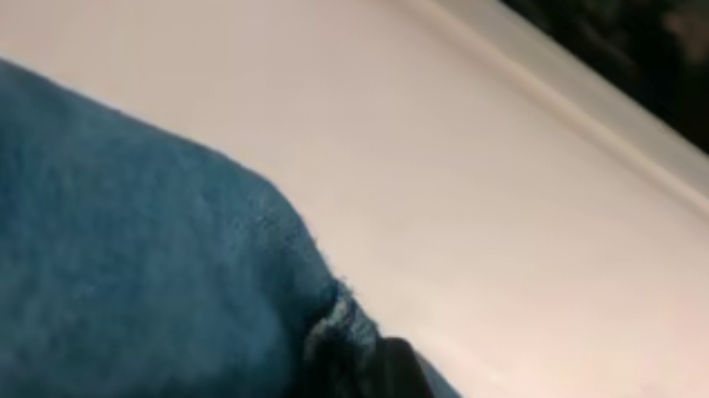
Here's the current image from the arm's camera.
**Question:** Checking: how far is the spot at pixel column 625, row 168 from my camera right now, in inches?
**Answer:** Estimated at 20.2 in.

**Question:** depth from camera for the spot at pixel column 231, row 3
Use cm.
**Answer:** It's roughly 42.3 cm from the lens.

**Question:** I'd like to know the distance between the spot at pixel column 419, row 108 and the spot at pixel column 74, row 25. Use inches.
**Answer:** It comes to 8.6 in.

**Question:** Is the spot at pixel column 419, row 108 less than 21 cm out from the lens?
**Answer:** no

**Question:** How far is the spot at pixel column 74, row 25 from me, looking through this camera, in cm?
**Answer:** Roughly 42.9 cm from the viewpoint.

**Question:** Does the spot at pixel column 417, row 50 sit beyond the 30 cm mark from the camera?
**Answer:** yes

